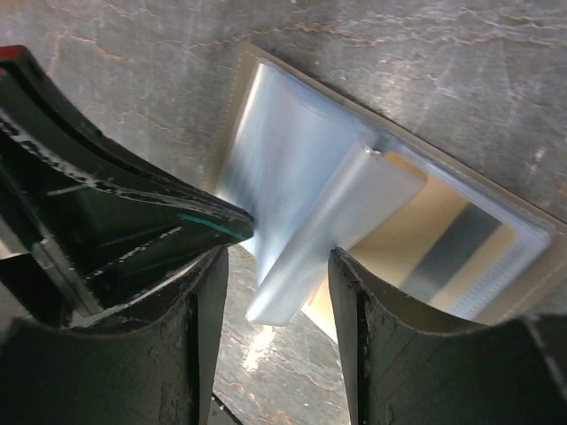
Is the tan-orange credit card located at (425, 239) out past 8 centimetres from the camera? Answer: yes
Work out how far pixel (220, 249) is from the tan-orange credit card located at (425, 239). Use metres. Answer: 0.082 metres
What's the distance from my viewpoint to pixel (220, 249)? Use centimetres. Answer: 14.1 centimetres
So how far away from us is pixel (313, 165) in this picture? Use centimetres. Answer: 15.4 centimetres
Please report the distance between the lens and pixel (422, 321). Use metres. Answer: 0.072 metres
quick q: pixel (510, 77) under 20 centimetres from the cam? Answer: yes
